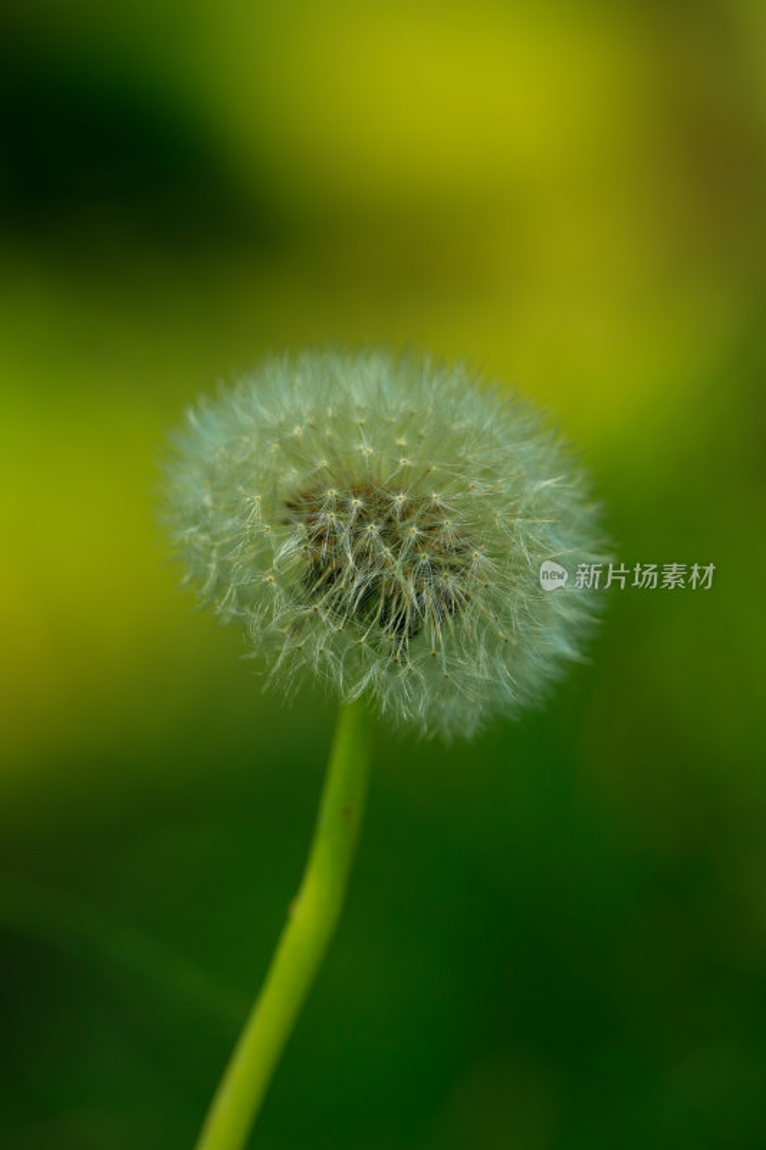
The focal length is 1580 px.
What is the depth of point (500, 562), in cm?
15.2
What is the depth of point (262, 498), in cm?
15.2
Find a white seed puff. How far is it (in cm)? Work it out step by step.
Pixel: (387, 534)
Edges: (184, 430), (581, 633)
Apparent size = √((581 - 184)² + (633 - 430)²) = 446 px
Actual size ≈ 4.3 cm
Depth = focal length · actual size / apparent size = 1580 · 4.3 / 446 = 15.2 cm
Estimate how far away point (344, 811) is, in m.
0.144
